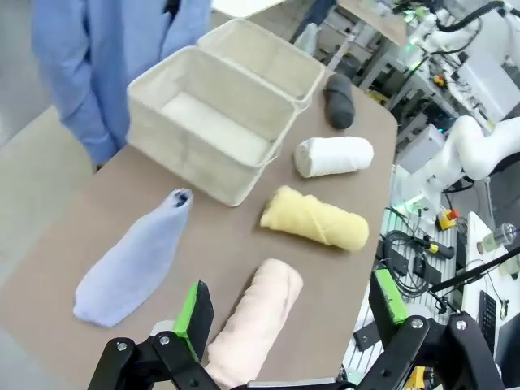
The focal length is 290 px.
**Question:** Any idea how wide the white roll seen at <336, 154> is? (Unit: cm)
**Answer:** 8.6 centimeters

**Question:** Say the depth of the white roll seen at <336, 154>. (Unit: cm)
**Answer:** 66.5 centimeters

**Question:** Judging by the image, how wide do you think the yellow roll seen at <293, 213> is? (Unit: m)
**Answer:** 0.073 meters

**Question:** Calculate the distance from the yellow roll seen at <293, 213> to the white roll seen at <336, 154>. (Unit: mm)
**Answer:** 213 millimeters

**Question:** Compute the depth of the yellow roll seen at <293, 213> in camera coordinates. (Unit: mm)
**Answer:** 542 millimeters

